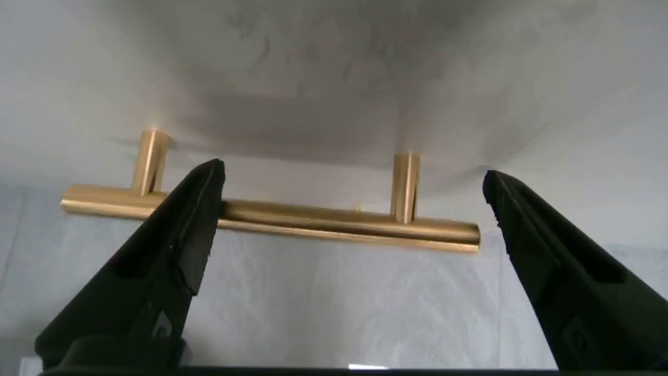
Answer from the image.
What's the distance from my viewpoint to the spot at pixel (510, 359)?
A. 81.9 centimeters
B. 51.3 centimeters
B
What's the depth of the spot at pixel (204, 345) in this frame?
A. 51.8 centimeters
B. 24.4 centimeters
A
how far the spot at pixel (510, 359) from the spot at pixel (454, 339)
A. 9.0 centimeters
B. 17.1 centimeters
A
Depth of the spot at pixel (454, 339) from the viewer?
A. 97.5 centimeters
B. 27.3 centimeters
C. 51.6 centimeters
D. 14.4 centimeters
C
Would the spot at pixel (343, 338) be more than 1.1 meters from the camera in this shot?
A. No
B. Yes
A
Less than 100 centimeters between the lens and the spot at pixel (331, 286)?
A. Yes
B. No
A
